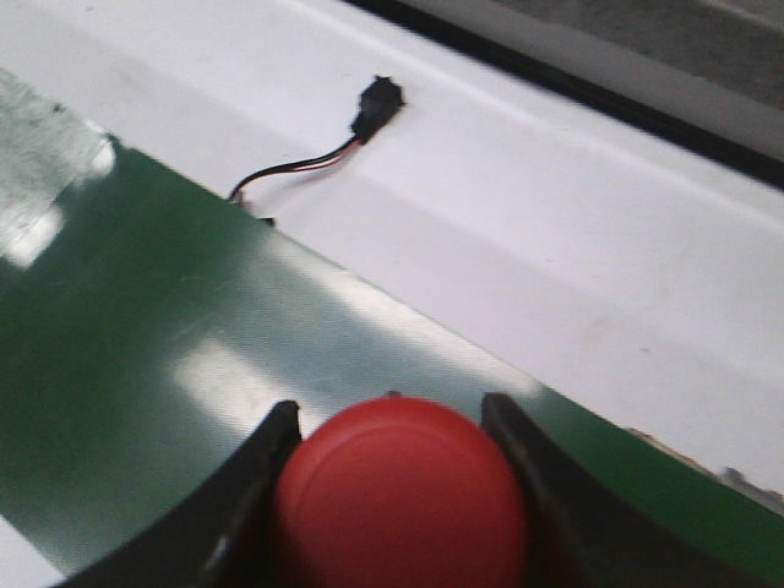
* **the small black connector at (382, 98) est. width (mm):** 21
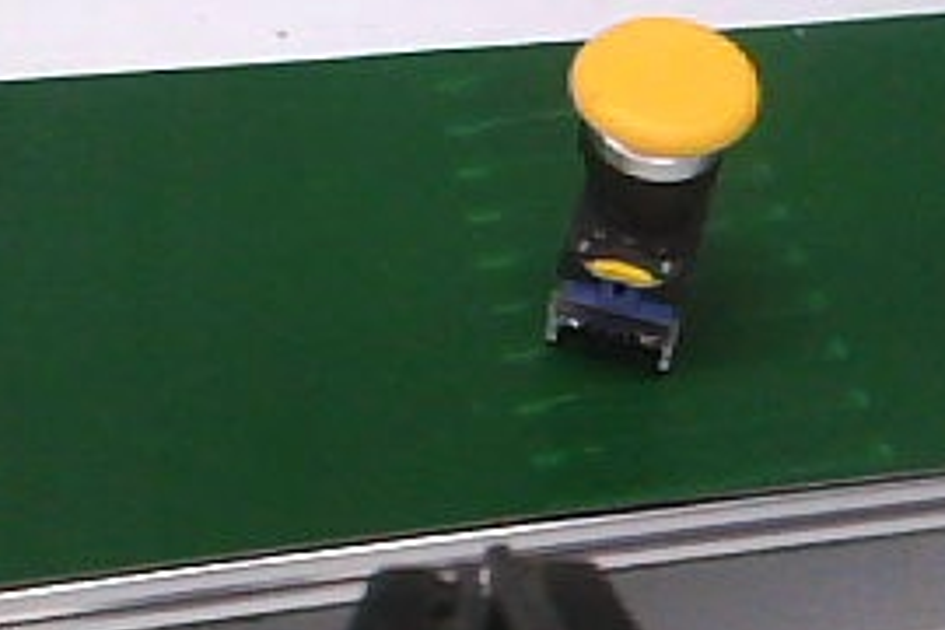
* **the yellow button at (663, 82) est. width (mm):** 37
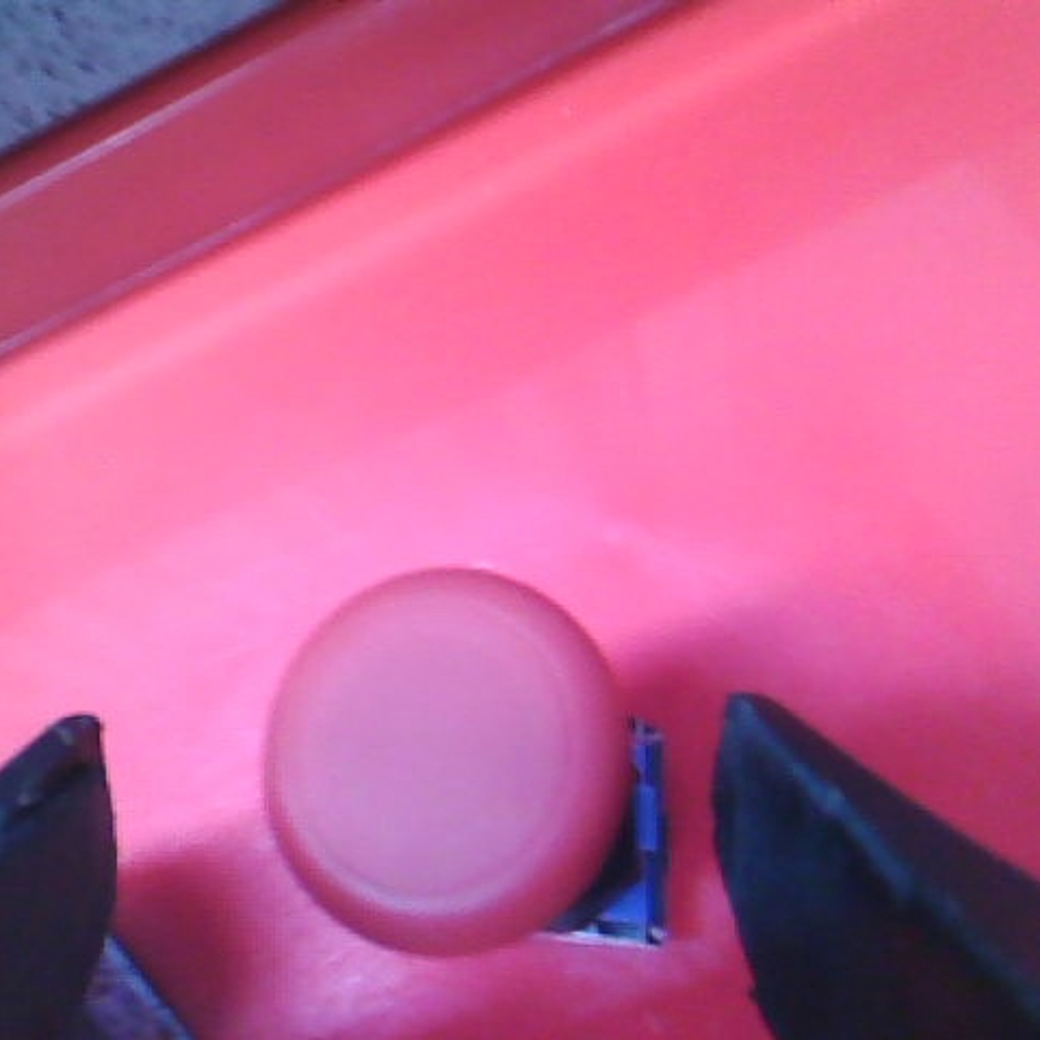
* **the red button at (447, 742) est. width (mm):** 37
